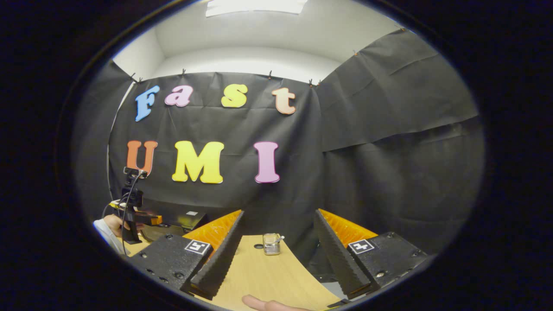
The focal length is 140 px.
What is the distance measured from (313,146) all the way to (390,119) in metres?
0.61

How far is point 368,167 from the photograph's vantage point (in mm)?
619

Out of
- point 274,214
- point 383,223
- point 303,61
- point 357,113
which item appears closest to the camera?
point 383,223

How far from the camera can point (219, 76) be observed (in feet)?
2.94

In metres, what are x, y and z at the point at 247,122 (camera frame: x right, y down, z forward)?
(-0.208, -0.289, 0.925)

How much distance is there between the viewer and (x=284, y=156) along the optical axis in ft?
3.12

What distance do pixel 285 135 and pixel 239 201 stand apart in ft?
1.94

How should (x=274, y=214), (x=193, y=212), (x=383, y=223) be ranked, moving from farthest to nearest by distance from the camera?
(x=274, y=214)
(x=193, y=212)
(x=383, y=223)

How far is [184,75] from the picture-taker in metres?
0.79

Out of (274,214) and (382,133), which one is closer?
(382,133)

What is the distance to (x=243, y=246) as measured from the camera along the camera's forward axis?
58.6cm

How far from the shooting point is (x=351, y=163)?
0.74 m

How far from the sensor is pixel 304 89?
3.636ft

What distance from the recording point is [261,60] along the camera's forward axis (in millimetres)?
1363

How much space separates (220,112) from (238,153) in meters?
0.36

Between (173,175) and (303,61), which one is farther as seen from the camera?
(303,61)

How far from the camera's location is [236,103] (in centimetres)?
90.9

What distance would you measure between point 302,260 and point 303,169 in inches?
35.92

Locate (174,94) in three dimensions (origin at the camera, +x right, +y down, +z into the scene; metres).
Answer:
(-0.807, -0.573, 0.749)

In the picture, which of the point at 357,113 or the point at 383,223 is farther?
the point at 357,113

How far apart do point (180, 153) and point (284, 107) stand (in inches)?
33.05

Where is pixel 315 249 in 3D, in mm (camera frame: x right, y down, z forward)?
(327, 885, 910)

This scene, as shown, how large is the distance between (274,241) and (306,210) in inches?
17.13
